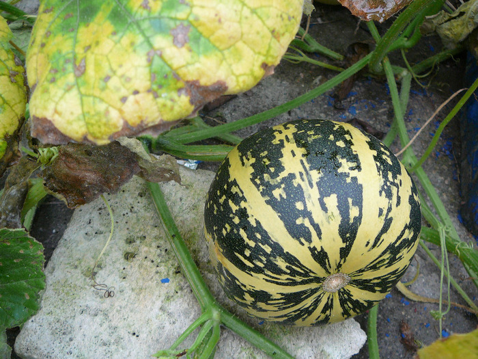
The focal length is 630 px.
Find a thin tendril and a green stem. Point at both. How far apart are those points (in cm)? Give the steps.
Thin tendril: at (97, 284), depth ≈ 57.5 cm
Green stem: at (275, 110), depth ≈ 61.8 cm
Gap in the image plane ≈ 23.2 cm
Depth gap = 61.8 - 57.5 = 4.3 cm
Distance = √(gap in the image plane² + depth gap²) = √(23.2² + 4.3²) = 23.6 cm
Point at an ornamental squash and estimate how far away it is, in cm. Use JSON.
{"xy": [311, 222], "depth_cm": 47.5}
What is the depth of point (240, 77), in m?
0.389
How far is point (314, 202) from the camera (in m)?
0.477
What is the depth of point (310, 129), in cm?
51.3
